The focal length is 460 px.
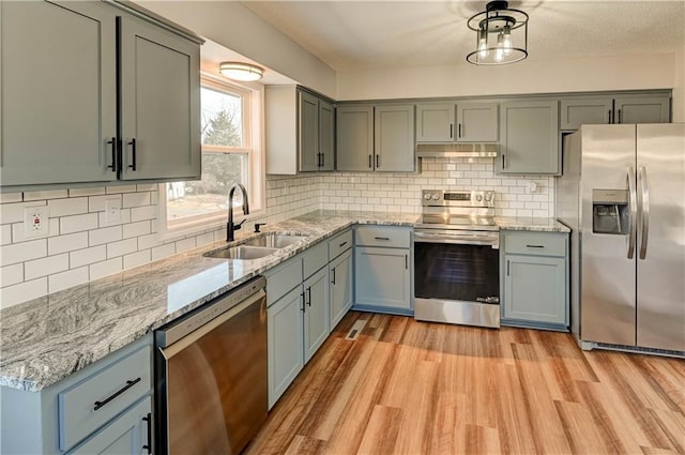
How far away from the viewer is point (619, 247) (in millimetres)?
3373

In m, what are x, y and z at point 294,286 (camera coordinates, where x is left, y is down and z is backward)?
(0.29, 0.36, -2.79)

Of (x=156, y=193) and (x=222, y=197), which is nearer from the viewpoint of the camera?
(x=156, y=193)

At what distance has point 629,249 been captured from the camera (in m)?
3.30

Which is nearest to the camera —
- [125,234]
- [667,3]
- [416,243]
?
[125,234]

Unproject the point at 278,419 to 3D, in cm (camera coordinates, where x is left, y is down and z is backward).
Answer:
(35, 107, -254)

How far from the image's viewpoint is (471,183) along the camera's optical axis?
459cm

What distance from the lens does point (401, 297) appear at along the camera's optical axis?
423 cm

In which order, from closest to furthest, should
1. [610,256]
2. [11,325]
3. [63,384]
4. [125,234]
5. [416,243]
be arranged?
[63,384]
[11,325]
[125,234]
[610,256]
[416,243]

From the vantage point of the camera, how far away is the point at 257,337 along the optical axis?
224 centimetres

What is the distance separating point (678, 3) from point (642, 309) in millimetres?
2058

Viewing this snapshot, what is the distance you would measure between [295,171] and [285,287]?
4.62 feet

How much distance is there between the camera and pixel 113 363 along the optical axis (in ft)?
4.54

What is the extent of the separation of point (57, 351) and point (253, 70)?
2196mm

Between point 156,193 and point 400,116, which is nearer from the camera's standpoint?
point 156,193

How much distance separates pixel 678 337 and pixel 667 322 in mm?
124

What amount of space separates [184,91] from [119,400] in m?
1.42

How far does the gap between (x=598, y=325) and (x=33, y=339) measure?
357 centimetres

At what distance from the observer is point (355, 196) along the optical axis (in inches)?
197

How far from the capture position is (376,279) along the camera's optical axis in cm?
427

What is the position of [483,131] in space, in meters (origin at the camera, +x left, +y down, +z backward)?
(-1.30, -0.89, -4.24)

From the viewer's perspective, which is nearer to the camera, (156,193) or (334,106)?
(156,193)

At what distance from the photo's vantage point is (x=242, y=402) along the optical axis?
2.12 meters
